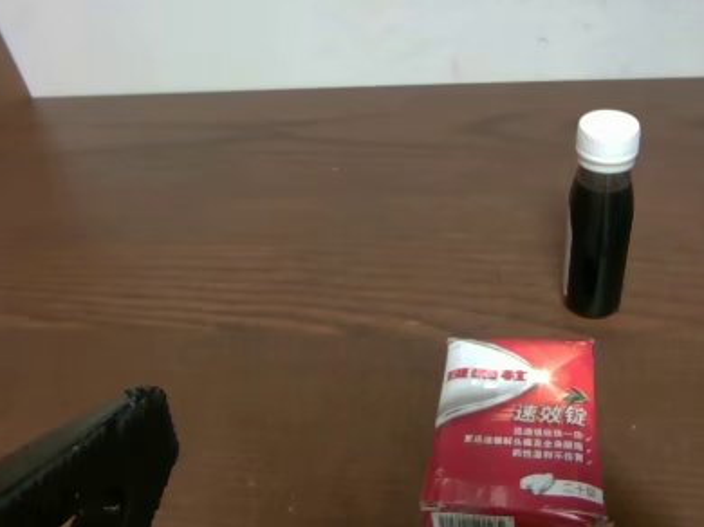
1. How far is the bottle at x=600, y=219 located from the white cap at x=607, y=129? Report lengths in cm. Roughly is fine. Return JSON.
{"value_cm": 5}
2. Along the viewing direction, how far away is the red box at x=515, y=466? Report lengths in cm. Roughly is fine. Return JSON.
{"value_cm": 20}
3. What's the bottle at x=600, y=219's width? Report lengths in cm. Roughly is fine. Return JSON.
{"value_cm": 3}
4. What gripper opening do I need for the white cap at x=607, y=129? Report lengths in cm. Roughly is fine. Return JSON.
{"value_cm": 3}
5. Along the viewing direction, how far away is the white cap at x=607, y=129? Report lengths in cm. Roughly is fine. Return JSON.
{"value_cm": 27}
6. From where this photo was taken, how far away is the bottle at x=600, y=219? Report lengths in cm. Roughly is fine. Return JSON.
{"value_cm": 30}
